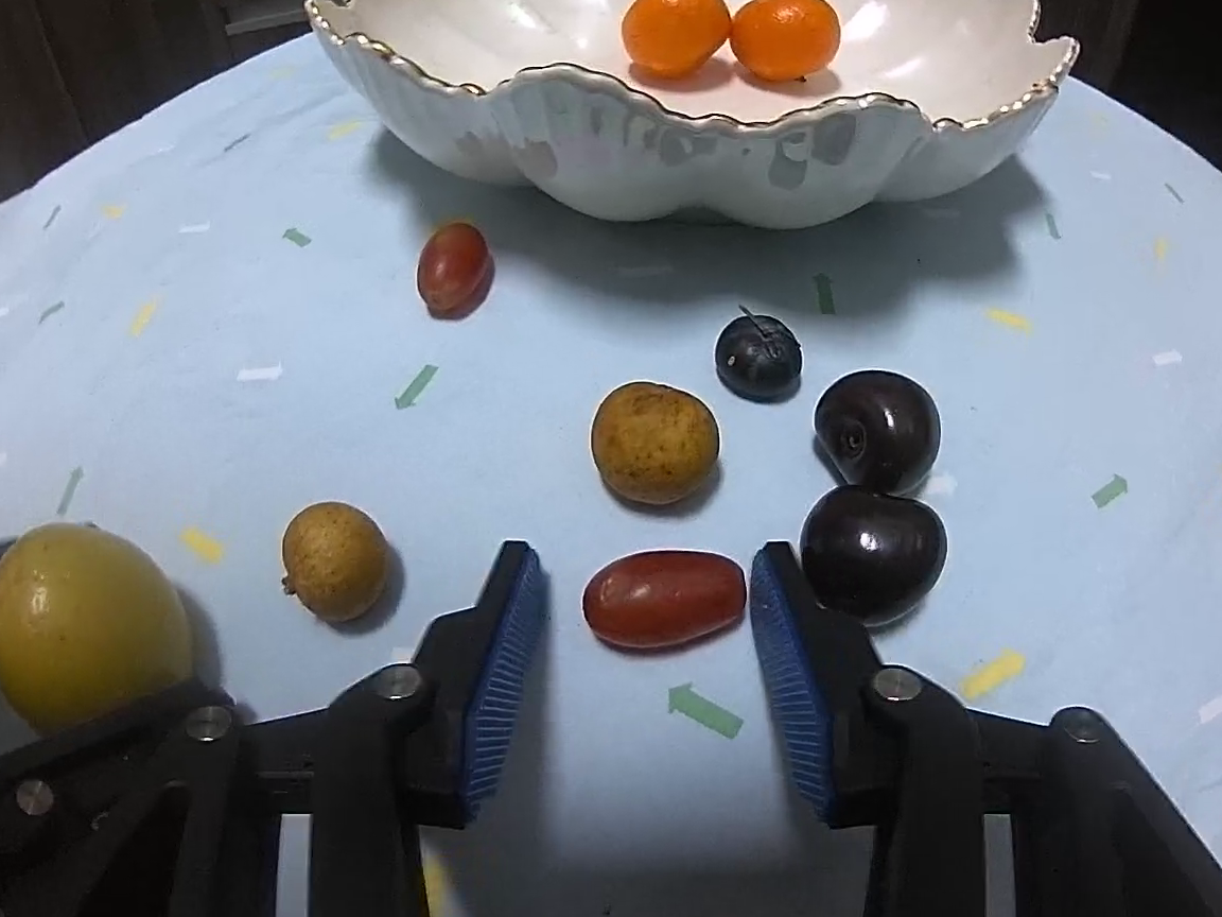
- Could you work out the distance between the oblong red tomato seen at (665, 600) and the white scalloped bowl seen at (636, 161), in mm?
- roughly 94 mm
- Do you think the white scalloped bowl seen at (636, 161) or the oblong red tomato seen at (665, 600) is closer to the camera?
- the oblong red tomato
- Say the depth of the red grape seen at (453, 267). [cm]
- roughly 16.9 cm
